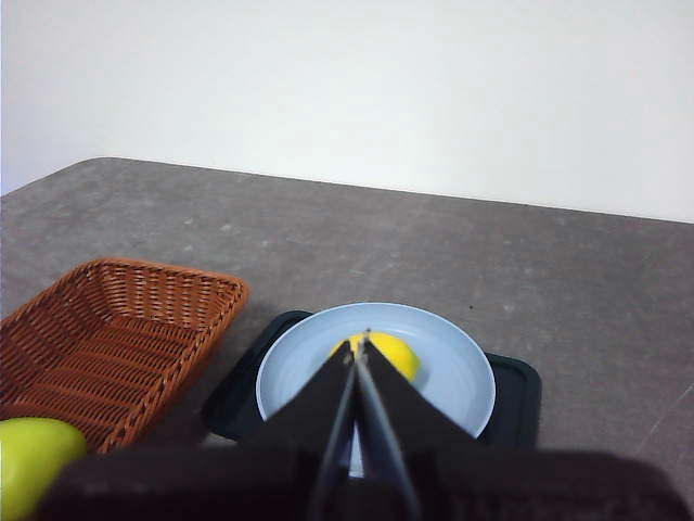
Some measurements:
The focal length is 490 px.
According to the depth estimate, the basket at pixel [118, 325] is 0.508 m from the camera.
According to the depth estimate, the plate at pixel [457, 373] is 0.433 m from the camera.
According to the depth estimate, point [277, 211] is 0.752 m from the camera.
